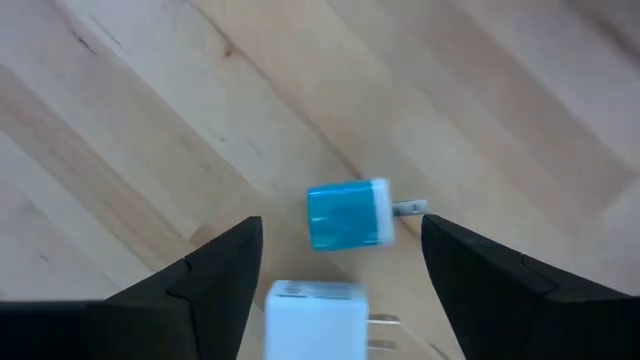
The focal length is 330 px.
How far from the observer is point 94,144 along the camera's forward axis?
0.558 ft

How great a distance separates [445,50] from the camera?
0.518ft

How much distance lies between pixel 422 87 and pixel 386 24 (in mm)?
35

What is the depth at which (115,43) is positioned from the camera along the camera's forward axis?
0.545 feet

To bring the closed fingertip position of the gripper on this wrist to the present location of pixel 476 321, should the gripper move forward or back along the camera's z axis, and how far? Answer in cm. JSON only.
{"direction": "back", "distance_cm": 3.1}

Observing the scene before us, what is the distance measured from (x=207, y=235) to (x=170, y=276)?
109 mm

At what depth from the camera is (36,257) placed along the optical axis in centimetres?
17.5

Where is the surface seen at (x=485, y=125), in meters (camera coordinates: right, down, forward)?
(0.082, -0.025, 0.159)

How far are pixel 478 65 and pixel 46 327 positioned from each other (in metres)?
0.178

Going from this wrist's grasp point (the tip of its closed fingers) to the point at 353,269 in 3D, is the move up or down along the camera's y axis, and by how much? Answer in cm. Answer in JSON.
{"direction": "down", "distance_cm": 2.9}

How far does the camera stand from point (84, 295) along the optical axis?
6.91 inches

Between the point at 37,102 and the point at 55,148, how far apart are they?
0.084ft

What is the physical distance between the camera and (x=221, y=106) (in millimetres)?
165

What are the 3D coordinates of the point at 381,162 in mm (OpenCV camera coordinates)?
(32, -7, 163)

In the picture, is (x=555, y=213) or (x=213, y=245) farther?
(x=555, y=213)

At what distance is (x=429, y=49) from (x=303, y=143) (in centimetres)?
7.7

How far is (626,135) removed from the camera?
155 millimetres

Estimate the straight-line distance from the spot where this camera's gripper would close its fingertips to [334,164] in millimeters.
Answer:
60

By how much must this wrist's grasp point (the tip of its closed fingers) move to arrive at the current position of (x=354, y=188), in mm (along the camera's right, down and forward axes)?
(5, -14, 28)

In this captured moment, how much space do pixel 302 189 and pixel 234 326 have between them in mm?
92

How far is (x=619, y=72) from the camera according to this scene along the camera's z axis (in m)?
0.154

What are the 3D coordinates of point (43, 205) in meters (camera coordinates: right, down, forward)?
(-0.148, 0.015, 0.173)

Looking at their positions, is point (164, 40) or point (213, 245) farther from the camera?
point (164, 40)

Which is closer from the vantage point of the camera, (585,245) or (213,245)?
(213,245)

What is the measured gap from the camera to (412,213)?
163mm
